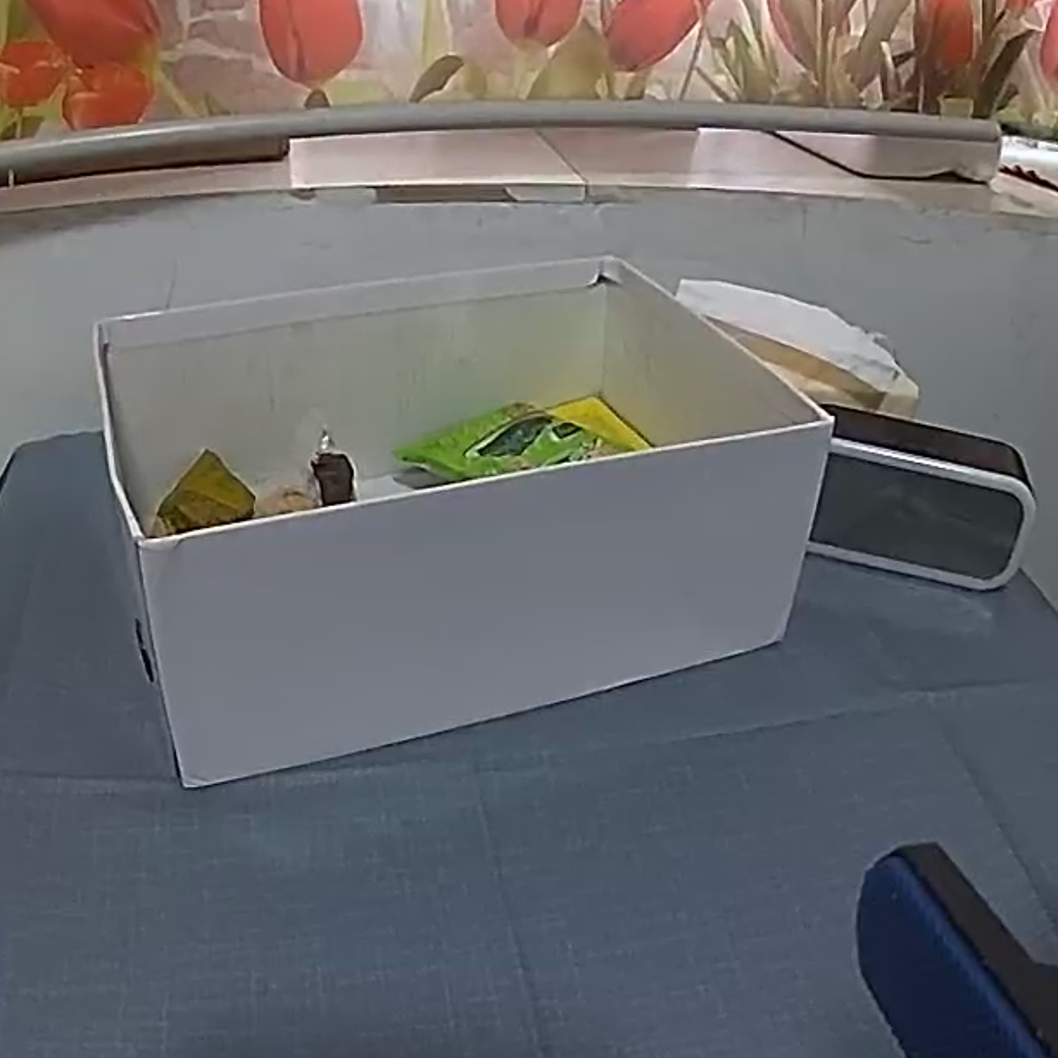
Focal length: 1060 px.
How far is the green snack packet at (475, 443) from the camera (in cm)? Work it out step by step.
Physical size ≈ 9.9 cm
Endpoints: (399, 456), (585, 426)
Size in the image = √((585 − 399)² + (456 − 426)²) = 188 px
Depth = focal length × physical size ÷ size in the image = 1060 × 9.9 ÷ 188 = 55.8 cm
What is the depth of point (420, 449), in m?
0.561
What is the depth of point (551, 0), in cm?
59.7
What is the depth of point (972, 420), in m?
0.808
